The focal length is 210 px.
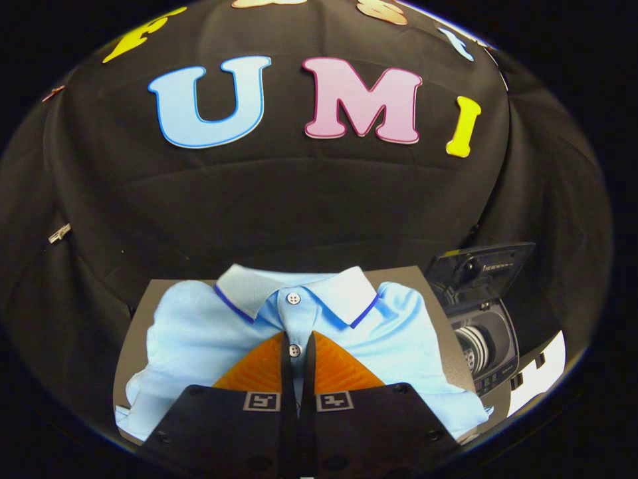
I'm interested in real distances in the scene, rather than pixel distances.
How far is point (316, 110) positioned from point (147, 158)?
19.96 inches

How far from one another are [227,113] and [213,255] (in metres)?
0.554

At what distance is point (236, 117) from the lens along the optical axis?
435mm

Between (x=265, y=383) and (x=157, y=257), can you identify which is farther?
(x=157, y=257)

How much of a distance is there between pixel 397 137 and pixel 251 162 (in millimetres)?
451

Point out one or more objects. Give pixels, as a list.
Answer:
- pale drum [472,345]
- small metal clip [60,233]
- white patterned panel [539,379]
- small dark top-loading washing machine [496,372]
- grey board [137,319]
- light blue polo shirt [190,339]

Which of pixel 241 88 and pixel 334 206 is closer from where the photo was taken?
pixel 241 88

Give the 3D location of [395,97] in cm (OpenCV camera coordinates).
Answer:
(23.9, -48.0, 46.1)

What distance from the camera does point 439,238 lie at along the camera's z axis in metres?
0.885

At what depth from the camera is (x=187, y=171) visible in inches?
19.67

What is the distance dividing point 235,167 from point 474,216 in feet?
3.489

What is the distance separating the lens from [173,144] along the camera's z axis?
16.77 inches

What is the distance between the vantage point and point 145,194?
1.618 feet

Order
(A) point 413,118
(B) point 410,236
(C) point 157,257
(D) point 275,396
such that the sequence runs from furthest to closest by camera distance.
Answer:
(B) point 410,236 → (C) point 157,257 → (A) point 413,118 → (D) point 275,396

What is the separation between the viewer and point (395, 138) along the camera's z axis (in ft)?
1.862

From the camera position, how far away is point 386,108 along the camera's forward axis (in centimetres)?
49.1

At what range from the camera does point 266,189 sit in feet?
1.996

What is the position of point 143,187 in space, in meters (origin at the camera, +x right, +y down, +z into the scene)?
(-0.539, -0.191, 0.474)
